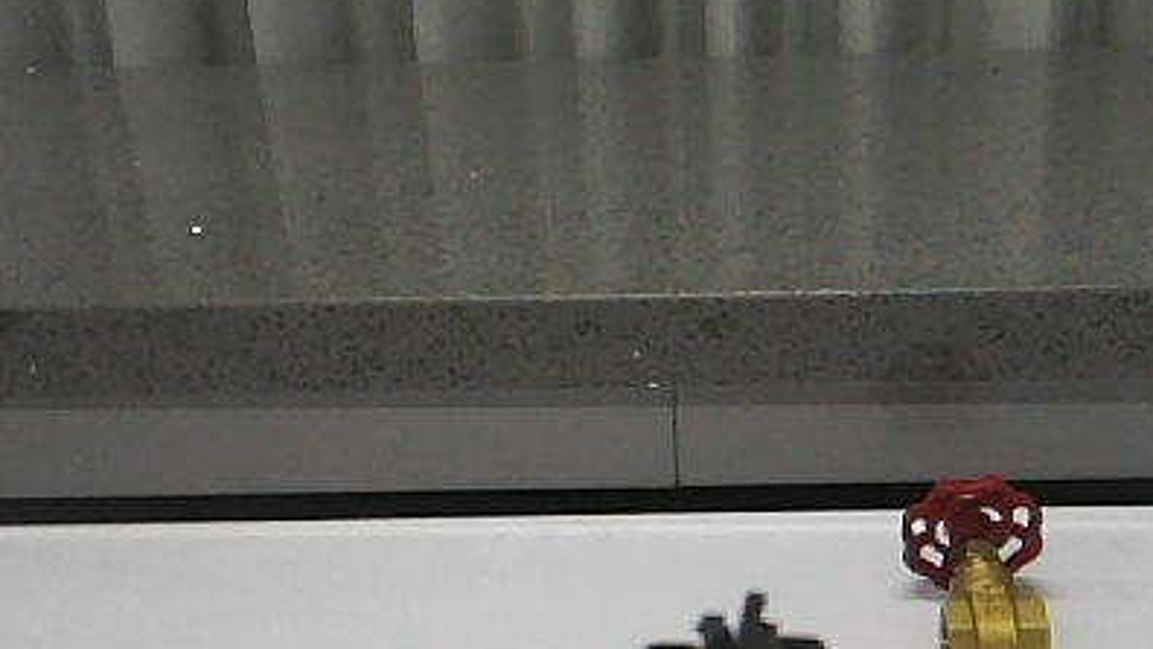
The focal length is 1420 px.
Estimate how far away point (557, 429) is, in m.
0.599
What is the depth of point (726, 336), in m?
0.571
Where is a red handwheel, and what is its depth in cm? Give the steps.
Pixel: (985, 507)
Opposite edges: (904, 539), (1040, 522)
Span in pixels = sqrt((1040 - 904)^2 + (539 - 522)^2) = 137 px
Real span: about 5.0 cm
Depth = focal length * real span / span in pixels = 1420 * 5.0 / 137 = 51.8 cm
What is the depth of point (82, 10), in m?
1.150
